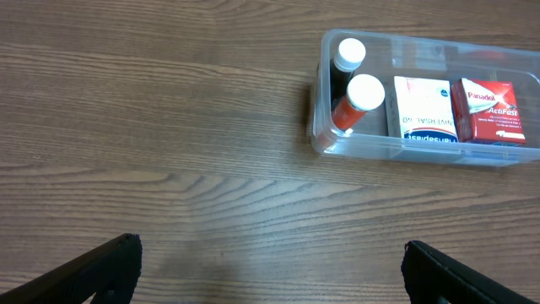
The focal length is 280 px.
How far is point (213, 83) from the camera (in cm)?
38.5
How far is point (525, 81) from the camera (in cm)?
37.1
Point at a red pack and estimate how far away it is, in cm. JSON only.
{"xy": [486, 112], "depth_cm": 34.1}
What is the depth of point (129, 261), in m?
0.09
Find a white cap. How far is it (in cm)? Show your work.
Pixel: (349, 57)
Edge pixels: (344, 71), (356, 39)
Span in pixels = √((356 − 344)² + (71 − 39)²) = 34 px
Actual span ≈ 3.5 cm
Depth = focal length × actual span ÷ span in pixels = 280 × 3.5 ÷ 34 = 28.8 cm
